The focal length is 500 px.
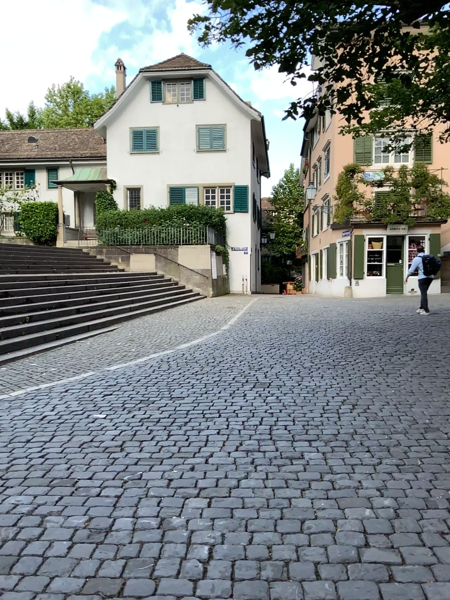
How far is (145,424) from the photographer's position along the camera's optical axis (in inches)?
175

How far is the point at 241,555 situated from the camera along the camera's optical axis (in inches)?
95.7

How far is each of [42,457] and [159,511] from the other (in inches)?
51.6

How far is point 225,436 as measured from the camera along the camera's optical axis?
4.11m

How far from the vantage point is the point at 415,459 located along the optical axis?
349cm

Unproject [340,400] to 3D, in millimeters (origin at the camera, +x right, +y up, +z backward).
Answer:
(1125, -1013, -4918)

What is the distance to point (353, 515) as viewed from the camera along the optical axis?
9.12 feet

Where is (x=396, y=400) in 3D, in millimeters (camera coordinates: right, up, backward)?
(1645, -991, -4812)

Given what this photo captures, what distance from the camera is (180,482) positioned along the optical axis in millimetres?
3250

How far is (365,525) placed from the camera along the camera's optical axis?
8.80 ft

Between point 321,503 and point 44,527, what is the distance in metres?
1.57

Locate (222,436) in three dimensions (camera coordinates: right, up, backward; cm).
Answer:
(-3, -114, -411)

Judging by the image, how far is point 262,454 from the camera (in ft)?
12.1

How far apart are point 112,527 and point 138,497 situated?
13.9 inches

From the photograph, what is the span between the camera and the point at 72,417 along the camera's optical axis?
15.4ft
